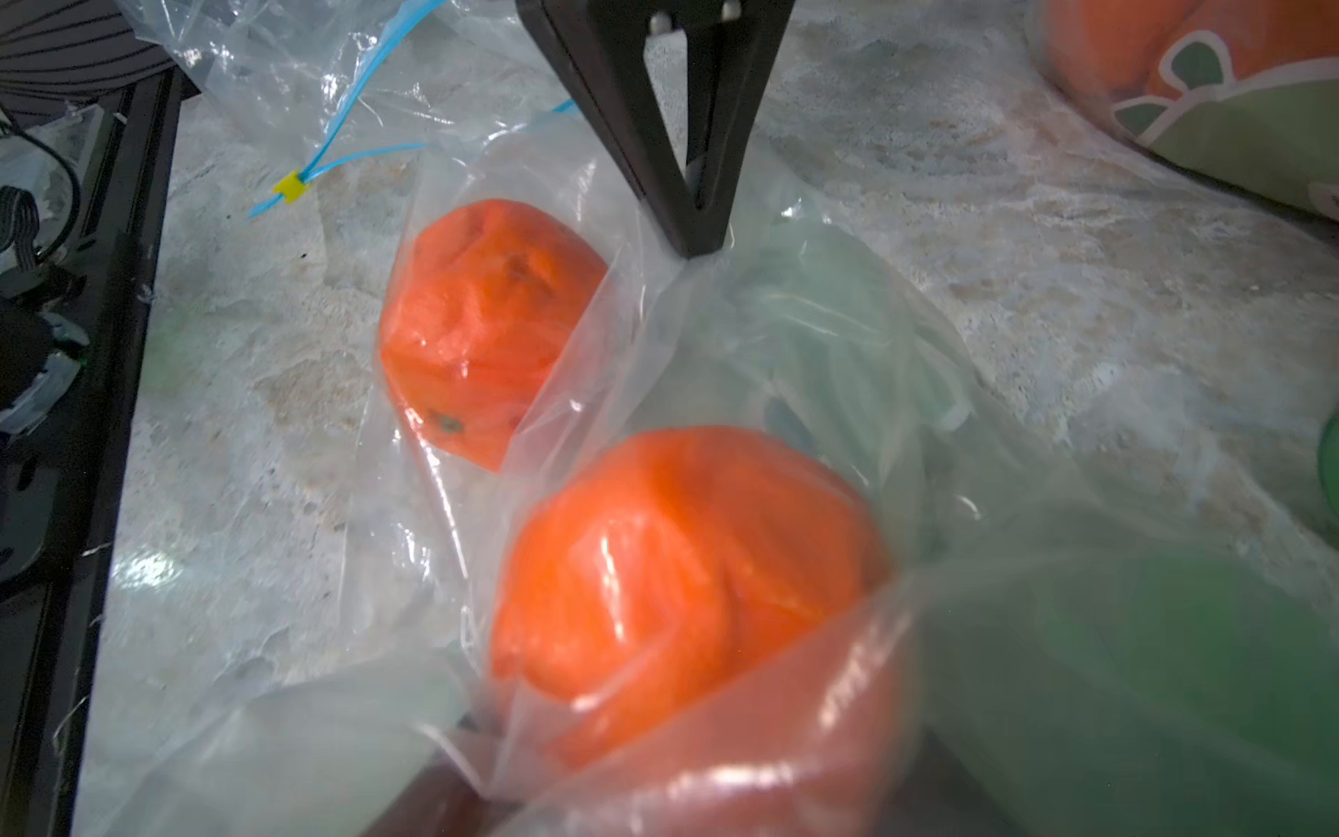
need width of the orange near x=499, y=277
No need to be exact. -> 6 cm
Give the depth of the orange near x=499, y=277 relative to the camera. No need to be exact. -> 15 cm
